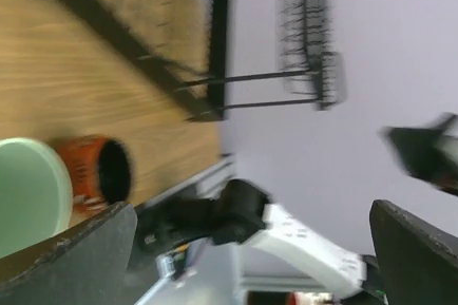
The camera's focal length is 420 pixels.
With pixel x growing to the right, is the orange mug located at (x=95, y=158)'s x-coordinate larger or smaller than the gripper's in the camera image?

Smaller.

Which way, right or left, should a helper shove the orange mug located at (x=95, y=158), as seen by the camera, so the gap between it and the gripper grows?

Left.

